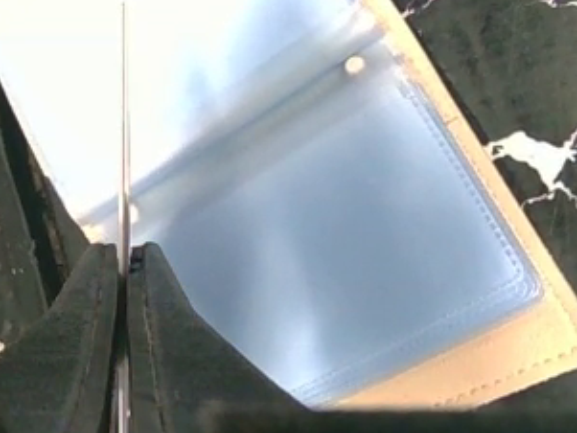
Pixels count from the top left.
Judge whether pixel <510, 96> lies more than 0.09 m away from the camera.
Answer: Yes
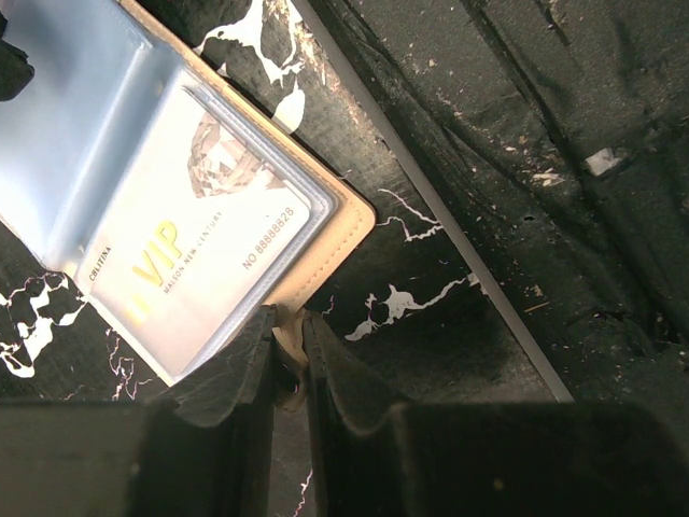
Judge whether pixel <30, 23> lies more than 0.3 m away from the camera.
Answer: No
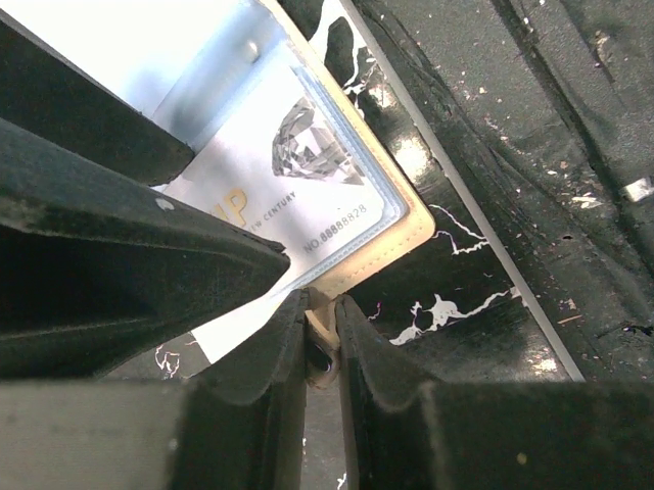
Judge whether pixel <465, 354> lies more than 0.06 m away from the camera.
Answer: Yes
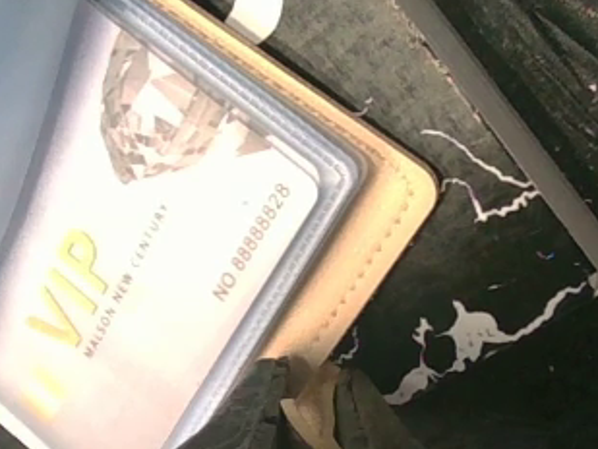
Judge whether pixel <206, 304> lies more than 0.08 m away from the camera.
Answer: Yes
